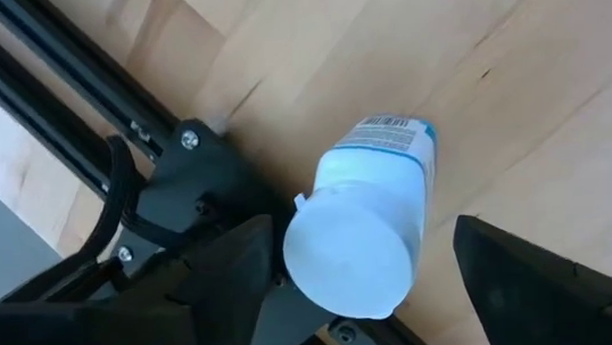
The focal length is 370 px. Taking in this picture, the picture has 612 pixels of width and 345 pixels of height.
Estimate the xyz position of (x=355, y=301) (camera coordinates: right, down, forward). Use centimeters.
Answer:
(1.5, 3.8, 10.8)

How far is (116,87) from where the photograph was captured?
21.1 centimetres

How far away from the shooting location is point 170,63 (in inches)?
8.18

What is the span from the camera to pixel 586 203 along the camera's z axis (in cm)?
15.1

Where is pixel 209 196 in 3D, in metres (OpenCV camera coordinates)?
(-0.050, 0.012, 0.194)

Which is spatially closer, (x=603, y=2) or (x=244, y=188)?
(x=603, y=2)

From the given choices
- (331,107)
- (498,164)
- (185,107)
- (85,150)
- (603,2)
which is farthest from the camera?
(85,150)

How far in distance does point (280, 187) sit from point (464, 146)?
10.0cm

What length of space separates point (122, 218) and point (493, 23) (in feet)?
0.588

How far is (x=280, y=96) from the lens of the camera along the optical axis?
0.189 m

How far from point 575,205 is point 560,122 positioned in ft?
0.125

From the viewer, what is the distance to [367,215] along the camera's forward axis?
0.318 ft

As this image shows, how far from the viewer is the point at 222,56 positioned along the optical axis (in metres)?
0.193

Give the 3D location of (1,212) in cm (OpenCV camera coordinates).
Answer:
(-34.9, 4.6, 43.6)

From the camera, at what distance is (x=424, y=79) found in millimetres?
158

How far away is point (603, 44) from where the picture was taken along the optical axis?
12.9 centimetres

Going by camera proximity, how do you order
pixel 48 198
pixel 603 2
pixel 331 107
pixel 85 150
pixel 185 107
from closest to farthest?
pixel 603 2
pixel 331 107
pixel 185 107
pixel 85 150
pixel 48 198

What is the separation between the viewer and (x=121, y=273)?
0.450 ft

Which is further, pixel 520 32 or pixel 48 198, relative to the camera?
pixel 48 198

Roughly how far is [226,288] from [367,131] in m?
0.088

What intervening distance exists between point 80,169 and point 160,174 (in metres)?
0.081

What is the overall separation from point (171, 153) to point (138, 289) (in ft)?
0.458
